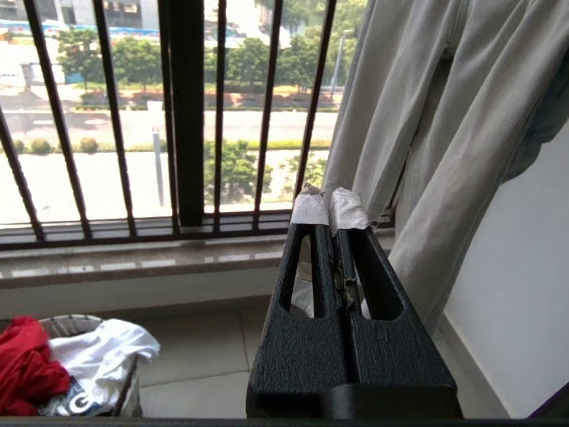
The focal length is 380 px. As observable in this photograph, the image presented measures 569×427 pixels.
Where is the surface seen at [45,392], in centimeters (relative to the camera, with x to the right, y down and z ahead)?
(-46.0, 34.5, 74.4)

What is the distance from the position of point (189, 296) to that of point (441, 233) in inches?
43.61

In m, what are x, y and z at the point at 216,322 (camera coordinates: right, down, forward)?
(-0.232, 0.378, 1.332)

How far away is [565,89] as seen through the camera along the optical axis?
348 mm

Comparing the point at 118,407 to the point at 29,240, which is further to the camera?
the point at 29,240

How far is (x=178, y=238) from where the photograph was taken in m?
1.269

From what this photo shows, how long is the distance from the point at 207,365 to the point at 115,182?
63.5cm

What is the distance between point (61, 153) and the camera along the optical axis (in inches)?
42.01

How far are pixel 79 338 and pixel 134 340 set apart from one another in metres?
0.132

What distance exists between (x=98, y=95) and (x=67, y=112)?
0.096m

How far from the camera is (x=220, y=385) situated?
1175 mm

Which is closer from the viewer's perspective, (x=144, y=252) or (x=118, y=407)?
(x=118, y=407)

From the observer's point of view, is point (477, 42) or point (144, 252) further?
point (144, 252)

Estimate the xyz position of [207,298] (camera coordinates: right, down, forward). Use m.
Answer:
(-0.274, 0.307, 1.391)

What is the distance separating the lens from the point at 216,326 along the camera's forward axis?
1.320 meters

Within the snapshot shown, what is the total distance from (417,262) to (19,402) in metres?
0.766

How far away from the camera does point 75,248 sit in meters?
1.222

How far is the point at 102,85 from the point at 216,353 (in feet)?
2.810

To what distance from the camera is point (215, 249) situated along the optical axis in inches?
50.04

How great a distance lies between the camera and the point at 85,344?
0.850 metres

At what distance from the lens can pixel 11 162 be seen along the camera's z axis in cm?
105.6

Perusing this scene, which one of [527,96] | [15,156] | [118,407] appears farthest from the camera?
[15,156]

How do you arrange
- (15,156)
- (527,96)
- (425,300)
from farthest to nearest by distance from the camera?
(15,156) → (425,300) → (527,96)
